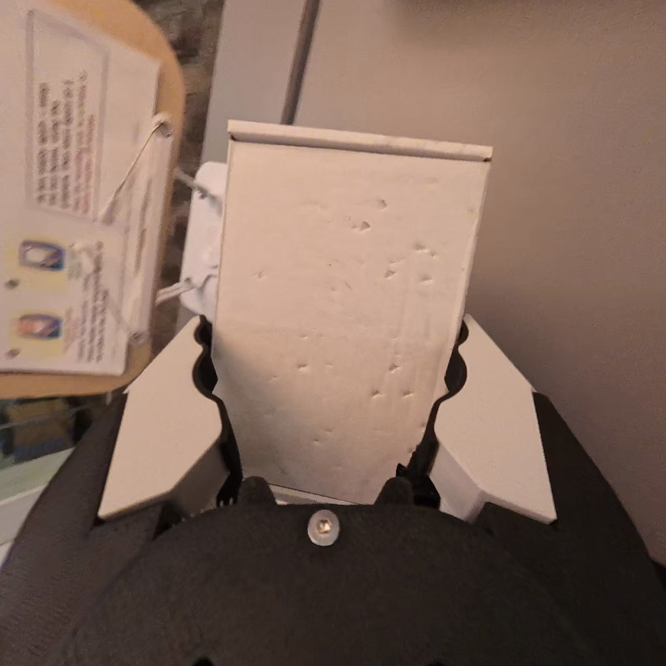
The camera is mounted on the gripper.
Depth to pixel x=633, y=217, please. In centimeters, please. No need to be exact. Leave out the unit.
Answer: 19
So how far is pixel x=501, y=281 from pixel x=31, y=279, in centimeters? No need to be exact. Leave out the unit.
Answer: 39
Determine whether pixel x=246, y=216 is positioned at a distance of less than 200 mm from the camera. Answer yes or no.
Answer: Yes.
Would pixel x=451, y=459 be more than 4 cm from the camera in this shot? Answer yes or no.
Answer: Yes.
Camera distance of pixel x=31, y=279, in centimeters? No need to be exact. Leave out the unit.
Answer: 24
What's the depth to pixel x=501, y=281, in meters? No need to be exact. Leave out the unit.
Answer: 0.23
